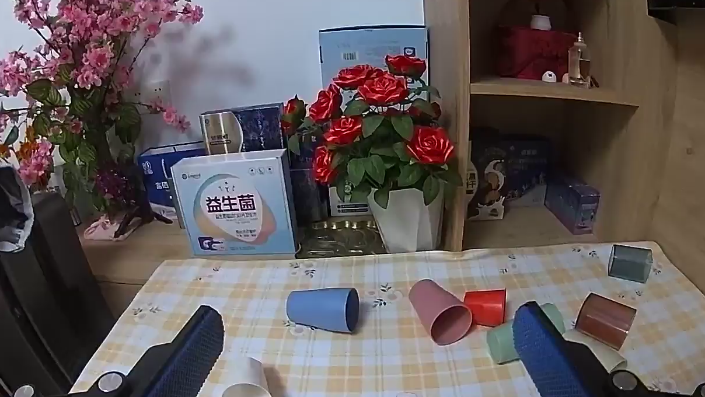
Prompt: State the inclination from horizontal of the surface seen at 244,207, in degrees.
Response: 89

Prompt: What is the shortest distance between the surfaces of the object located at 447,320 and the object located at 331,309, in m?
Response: 0.09

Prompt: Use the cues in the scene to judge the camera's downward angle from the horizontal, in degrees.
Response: 23

